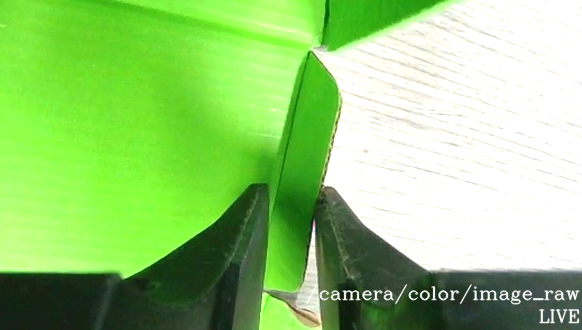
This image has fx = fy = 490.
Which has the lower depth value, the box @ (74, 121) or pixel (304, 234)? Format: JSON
{"answer": "box @ (74, 121)"}
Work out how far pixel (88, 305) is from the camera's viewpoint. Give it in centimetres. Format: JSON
{"answer_cm": 3.4}
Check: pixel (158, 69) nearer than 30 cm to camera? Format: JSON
{"answer": true}
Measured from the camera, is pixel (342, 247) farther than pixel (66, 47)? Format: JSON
{"answer": false}
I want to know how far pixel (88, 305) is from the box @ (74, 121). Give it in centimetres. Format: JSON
{"answer_cm": 10.8}
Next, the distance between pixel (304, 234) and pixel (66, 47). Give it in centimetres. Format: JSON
{"answer_cm": 8.5}
